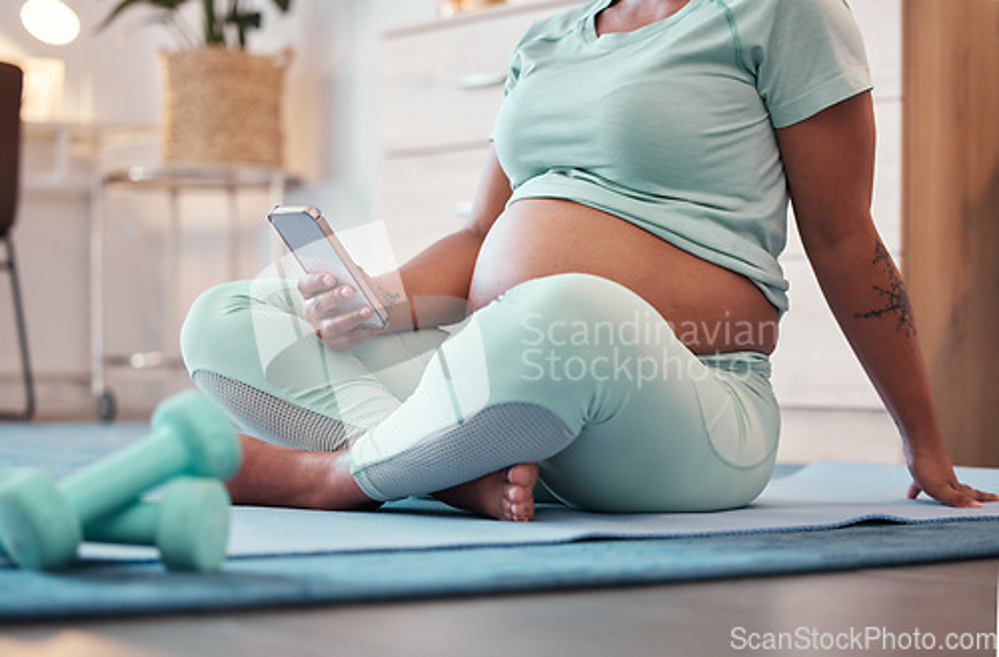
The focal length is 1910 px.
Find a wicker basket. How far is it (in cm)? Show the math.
Pixel: (222, 106)
Endpoints: (164, 98), (280, 116)
Apparent size = sqrt((280 - 164)^2 + (116 - 98)^2) = 117 px
Actual size ≈ 27.4 cm
Distance from the camera = focal length * actual size / apparent size = 1910 * 27.4 / 117 = 447.3 cm
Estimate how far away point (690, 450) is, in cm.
191.7
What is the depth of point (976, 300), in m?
3.174
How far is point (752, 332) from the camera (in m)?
2.053
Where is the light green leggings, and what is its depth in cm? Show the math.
Pixel: (502, 398)
Endpoints: (186, 358), (778, 430)
Apparent size = sqrt((778 - 186)^2 + (430 - 358)^2) = 596 px
Actual size ≈ 58.8 cm
Distance from the camera = focal length * actual size / apparent size = 1910 * 58.8 / 596 = 188.4 cm
